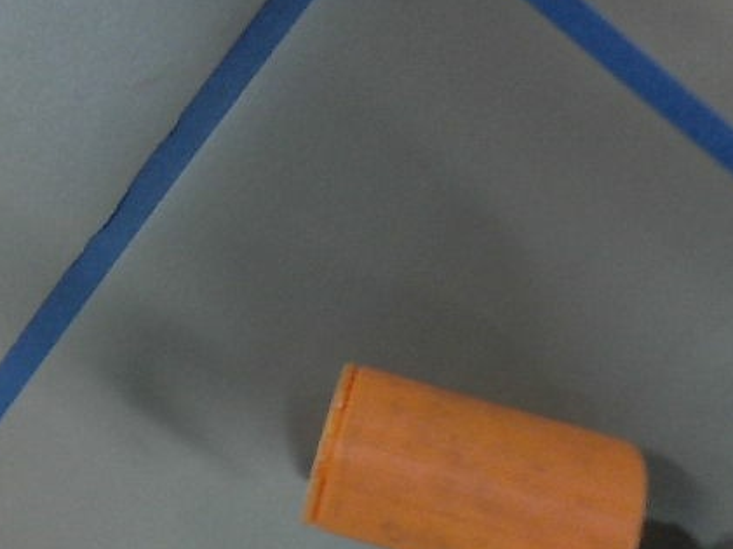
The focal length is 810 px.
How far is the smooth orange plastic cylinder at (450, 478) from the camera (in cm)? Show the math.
Actual span ≈ 8.1 cm
Opposite edges: (320, 441), (640, 533)
Span in pixels = √((640 - 320)² + (533 - 441)²) = 333 px
Depth = focal length · actual span / span in pixels = 810 · 8.1 / 333 = 19.7 cm
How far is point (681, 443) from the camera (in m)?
0.24
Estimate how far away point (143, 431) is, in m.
0.24
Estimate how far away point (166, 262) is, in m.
0.23
